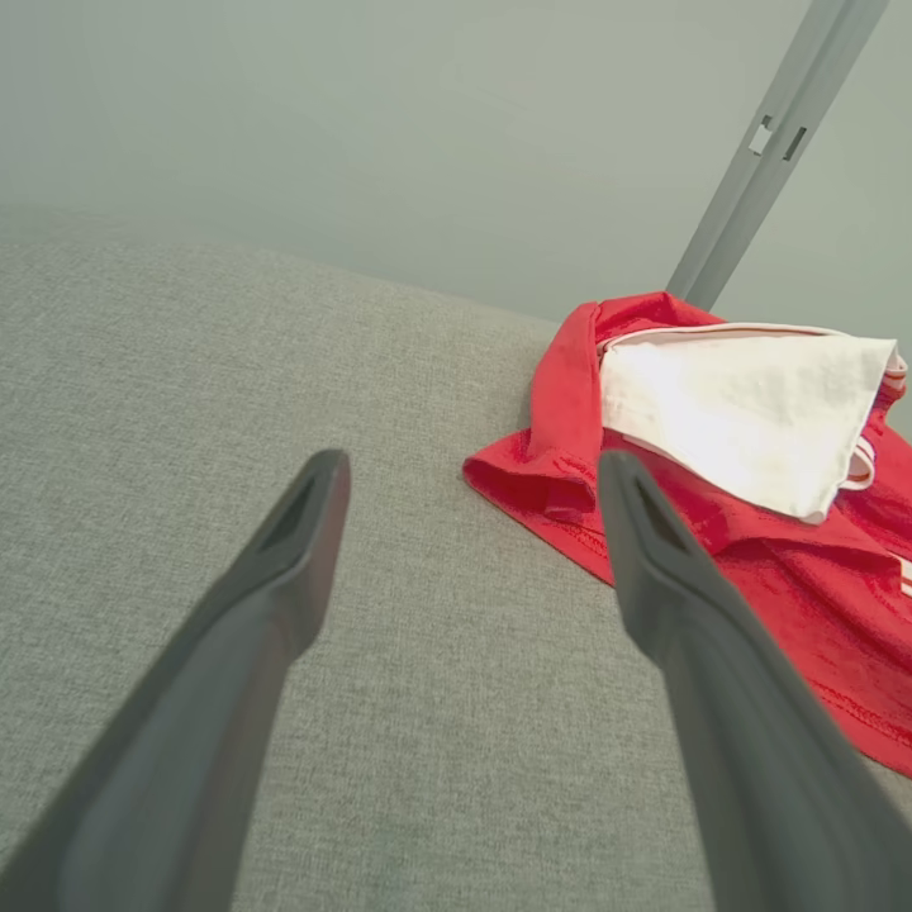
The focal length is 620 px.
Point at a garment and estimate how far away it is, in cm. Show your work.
Pixel: (744, 397)
Endpoints: (602, 391), (860, 432)
Apparent size = sqrt((860 - 602)^2 + (432 - 391)^2) = 261 px
Actual size ≈ 11.3 cm
Distance from the camera = focal length * actual size / apparent size = 620 * 11.3 / 261 = 26.8 cm
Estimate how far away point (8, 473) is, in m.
0.216
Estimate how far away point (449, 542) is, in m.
0.242
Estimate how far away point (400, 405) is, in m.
0.298
